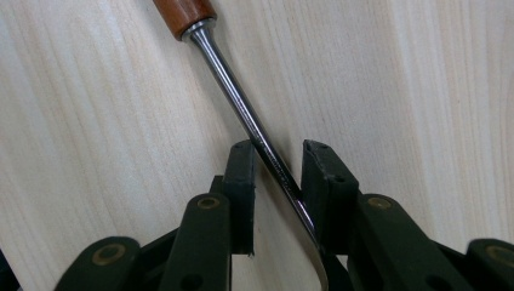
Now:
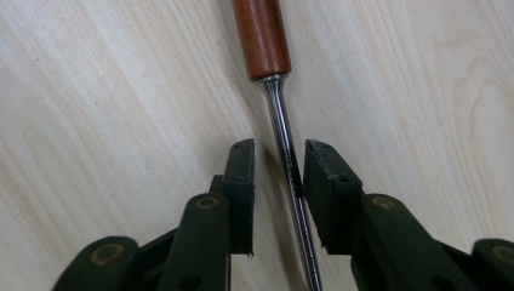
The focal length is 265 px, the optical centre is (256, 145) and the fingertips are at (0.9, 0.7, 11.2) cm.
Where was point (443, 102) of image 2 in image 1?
[498, 84]
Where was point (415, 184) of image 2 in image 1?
[451, 177]
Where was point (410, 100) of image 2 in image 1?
[465, 74]
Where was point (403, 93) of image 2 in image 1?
[459, 66]
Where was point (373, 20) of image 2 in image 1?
out of view
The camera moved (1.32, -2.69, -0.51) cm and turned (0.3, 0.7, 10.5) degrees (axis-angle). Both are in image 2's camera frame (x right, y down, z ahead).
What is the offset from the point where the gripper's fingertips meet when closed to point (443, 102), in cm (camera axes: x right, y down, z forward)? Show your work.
In image 1: (498, 84)
Lens distortion: small
Corrected for the turn = (498, 84) rotated by (-0.3, -0.7, -10.5) degrees = (477, 44)
Parallax in y = 44 - 102 = -58 px
Pixels from centre = 44 - 145 = -101 px
Depth = (focal length · move down - pixels from centre · move ahead) / parallax = (265 · (-2.69) - (-101) · (-0.51)) / (-58) = (-712.85 - 51.51) / (-58) = -764.36 / (-58) = 13.2 cm
Right of the camera = (x - centre x) · depth / focal length = (443 - 256) · 13.2 / 265 = 9.3 cm
Down from the camera = (y - centre y) · depth / focal length = (102 - 145) · 13.2 / 265 = -2.1 cm
Offset = (right, down, depth) - fingertips = (9.3, -2.1, 13.2) - (0.9, 0.7, 11.2) = (8.4, -2.8, 2.0) cm
If I closed now, would that point be between the fingertips? no
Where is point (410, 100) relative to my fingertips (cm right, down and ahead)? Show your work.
In image 1: (465, 74)
Lens distortion: small
Corrected for the turn = (465, 74) rotated by (-0.3, -0.7, -10.5) degrees = (443, 40)
Parallax in y = 40 - 100 = -60 px
Pixels from centre = 40 - 145 = -105 px
Depth = (focal length · move down - pixels from centre · move ahead) / parallax = (265 · (-2.69) - (-105) · (-0.51)) / (-60) = (-712.85 - 53.55) / (-60) = -766.4 / (-60) = 12.8 cm
Right of the camera = (x - centre x) · depth / focal length = (410 - 256) · 12.8 / 265 = 7.4 cm
Down from the camera = (y - centre y) · depth / focal length = (100 - 145) · 12.8 / 265 = -2.2 cm
Offset = (right, down, depth) - fingertips = (7.4, -2.2, 12.8) - (0.9, 0.7, 11.2) = (6.5, -2.9, 1.6) cm
If I closed now, would that point be between the fingertips? no
